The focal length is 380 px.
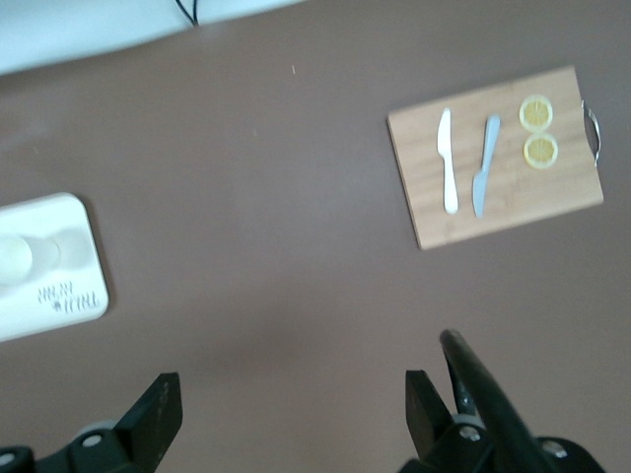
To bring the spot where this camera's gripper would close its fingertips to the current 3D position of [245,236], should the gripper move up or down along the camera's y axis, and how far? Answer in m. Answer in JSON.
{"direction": "up", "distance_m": 0.062}

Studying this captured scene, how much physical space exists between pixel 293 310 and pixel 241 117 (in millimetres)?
350

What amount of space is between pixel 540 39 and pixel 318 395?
0.736 meters

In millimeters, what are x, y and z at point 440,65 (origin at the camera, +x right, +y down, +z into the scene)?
(213, -300, 659)

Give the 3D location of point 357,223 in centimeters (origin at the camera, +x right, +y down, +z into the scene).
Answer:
(6.9, -2.6, 66.8)

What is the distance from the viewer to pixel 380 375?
2.219 feet

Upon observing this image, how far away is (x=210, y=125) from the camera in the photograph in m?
0.662

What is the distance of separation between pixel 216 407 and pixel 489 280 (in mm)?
535

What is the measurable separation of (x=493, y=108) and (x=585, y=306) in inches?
15.24

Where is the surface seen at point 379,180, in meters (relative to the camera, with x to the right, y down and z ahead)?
(0.107, -0.100, 0.665)

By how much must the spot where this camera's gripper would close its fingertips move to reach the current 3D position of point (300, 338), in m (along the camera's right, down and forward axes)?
(-0.020, 0.118, 0.510)

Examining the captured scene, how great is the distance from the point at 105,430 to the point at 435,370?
652 millimetres

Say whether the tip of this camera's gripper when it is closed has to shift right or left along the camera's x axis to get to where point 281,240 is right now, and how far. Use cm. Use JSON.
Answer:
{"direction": "left", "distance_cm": 5.3}

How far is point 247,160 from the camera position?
0.664 m

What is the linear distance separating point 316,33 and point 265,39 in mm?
90

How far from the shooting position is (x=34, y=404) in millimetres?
676

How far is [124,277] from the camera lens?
671 millimetres

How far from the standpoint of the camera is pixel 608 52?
658 millimetres

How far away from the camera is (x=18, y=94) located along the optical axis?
658mm

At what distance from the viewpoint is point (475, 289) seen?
672 mm

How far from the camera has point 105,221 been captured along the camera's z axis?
667 millimetres

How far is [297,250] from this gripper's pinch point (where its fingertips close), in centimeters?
50.8
